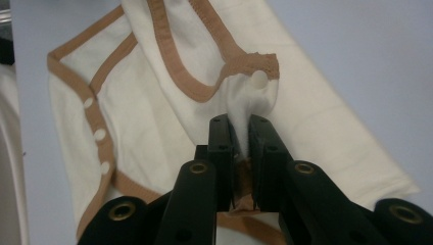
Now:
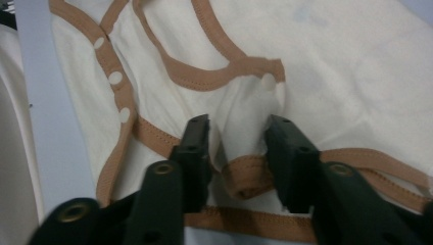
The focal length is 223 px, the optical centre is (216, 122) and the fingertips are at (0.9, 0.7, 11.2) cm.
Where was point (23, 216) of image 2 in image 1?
out of view
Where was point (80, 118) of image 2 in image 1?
[67, 168]
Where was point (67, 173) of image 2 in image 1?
[53, 215]
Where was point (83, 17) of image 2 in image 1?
[76, 78]
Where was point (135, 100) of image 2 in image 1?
[114, 154]
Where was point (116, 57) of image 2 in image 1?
[102, 116]
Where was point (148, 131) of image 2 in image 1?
[123, 181]
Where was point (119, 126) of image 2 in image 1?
[100, 176]
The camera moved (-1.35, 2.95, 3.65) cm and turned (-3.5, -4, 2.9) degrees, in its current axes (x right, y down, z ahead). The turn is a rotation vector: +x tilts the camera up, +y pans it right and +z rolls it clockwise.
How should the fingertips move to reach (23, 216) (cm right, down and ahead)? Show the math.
In image 1: out of view, so can't triangulate
Depth ≈ 14.0 cm
Right of the camera = (x − centre x) × depth ÷ focal length = (23 − 216) × 14.0 ÷ 223 = -12.1 cm
Down from the camera = (y − centre y) × depth ÷ focal length = (216 − 122) × 14.0 ÷ 223 = 5.9 cm
From the fingertips = (right, down, depth) − fingertips = (-12.1, 5.9, 14.0) − (0.9, 0.7, 11.2) = (-13.0, 5.2, 2.8) cm
Is that point where the fingertips would close? no
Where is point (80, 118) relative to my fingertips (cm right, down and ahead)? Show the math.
In image 1: (67, 168)
Lens distortion: small
Without the rotation = (67, 168) rotated by (3.5, 4, -2.9) degrees = (92, 159)
Shift in y = 159 − 118 = 41 px
Pixels from centre = 159 − 122 = 37 px
Depth = (focal length × move down − pixels from centre × move ahead) ÷ shift = (223 × 2.95 − 37 × 3.65) ÷ 41 = (657.85 − 135.05) ÷ 41 = 522.8 ÷ 41 = 12.8 cm
Right of the camera = (x − centre x) × depth ÷ focal length = (80 − 216) × 12.8 ÷ 223 = -7.8 cm
Down from the camera = (y − centre y) × depth ÷ focal length = (118 − 122) × 12.8 ÷ 223 = -0.2 cm
From the fingertips = (right, down, depth) − fingertips = (-7.8, -0.2, 12.8) − (0.9, 0.7, 11.2) = (-8.7, -0.9, 1.6) cm
Is that point where the fingertips would close? no
